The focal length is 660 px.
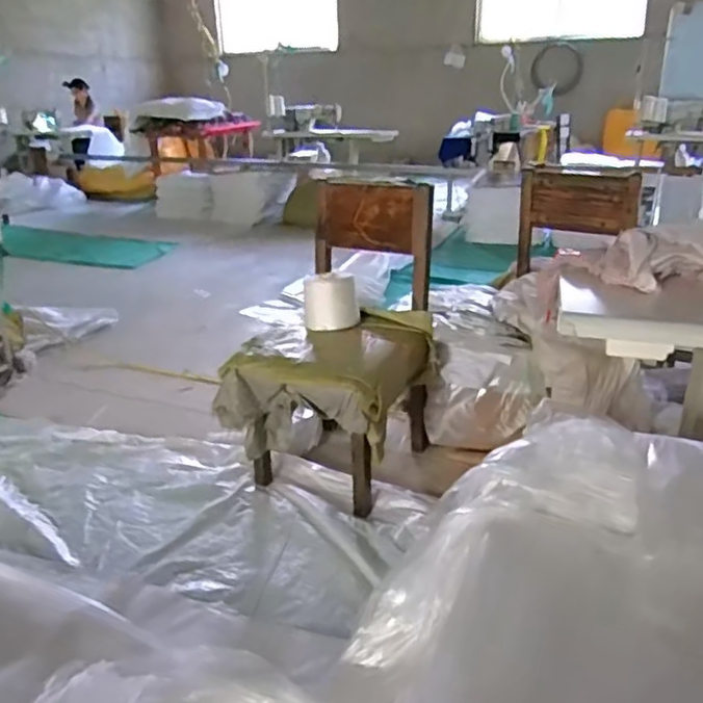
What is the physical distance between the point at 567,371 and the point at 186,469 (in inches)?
41.72

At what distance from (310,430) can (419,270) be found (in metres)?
0.593

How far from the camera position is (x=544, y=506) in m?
1.033

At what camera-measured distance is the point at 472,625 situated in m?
0.857

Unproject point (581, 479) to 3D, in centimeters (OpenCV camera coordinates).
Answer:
(36.0, 20.1, 102.8)

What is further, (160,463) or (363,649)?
(160,463)

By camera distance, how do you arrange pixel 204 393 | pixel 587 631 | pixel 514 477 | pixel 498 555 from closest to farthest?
pixel 587 631 < pixel 498 555 < pixel 514 477 < pixel 204 393

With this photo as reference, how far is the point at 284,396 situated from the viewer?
1.598 metres

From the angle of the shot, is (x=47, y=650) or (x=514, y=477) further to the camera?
(x=47, y=650)

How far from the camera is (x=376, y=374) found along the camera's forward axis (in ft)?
5.209

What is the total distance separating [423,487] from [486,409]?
0.888 feet

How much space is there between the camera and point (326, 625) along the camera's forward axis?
1.358 metres

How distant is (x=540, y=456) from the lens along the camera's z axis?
108.7 centimetres

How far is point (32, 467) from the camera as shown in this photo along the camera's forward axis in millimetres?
1921

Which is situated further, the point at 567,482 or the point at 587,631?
the point at 567,482

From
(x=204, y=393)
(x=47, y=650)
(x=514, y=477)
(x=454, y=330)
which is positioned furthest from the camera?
(x=204, y=393)

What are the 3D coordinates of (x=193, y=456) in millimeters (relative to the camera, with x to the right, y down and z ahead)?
(-465, 308, 1937)

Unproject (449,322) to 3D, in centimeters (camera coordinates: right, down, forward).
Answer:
(25.7, -7.5, 171.9)

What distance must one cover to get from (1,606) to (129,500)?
1.368 ft

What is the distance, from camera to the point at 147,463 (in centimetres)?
189.2

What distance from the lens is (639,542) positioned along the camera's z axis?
0.889 m

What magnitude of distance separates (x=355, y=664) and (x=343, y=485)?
61.6 centimetres

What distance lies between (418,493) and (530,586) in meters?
0.752
